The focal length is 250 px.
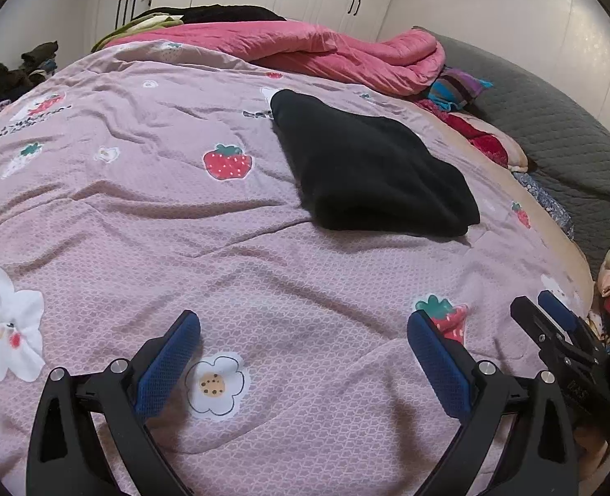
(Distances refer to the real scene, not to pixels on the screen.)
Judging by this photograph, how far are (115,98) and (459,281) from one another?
52.1cm

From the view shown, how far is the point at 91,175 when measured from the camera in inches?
6.77

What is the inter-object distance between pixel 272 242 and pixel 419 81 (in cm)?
136.4

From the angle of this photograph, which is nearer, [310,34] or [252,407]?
[252,407]

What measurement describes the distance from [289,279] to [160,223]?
103 mm

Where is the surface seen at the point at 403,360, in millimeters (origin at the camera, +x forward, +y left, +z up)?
(136, -60, -68)

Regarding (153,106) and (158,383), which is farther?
(153,106)

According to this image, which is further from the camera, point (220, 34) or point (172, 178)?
point (220, 34)

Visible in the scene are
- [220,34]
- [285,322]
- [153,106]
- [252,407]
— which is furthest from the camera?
[220,34]

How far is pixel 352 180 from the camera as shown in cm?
19.1

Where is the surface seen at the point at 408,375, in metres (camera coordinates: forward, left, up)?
(0.129, -0.062, -0.076)

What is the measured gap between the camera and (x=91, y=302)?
102mm

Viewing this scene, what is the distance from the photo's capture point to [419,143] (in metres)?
0.302

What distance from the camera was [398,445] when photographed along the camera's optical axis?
3.77 inches

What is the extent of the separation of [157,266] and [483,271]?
286mm

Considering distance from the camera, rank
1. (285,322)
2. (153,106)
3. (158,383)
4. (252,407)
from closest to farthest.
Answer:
(158,383), (252,407), (285,322), (153,106)

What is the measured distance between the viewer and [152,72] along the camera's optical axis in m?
0.374

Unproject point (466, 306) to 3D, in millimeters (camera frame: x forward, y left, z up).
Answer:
(164, -125, -46)

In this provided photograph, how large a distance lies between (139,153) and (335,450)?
30.1 centimetres

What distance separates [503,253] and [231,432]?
1.126ft

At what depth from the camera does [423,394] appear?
0.120 meters

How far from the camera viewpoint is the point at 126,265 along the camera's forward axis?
0.130 m

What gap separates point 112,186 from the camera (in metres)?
0.162
